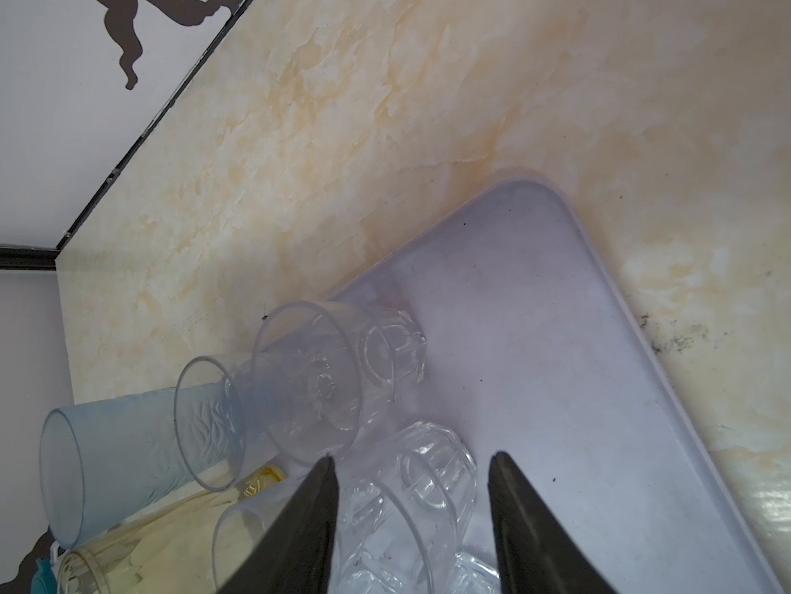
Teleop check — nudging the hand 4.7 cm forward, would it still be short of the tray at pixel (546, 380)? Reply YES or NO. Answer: YES.
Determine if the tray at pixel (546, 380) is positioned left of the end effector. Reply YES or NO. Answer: NO.
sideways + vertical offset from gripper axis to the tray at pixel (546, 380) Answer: Right by 8.3 cm and down by 5.3 cm.
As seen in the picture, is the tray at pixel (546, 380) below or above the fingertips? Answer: Above.
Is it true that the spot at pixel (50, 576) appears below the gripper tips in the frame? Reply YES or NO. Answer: YES.
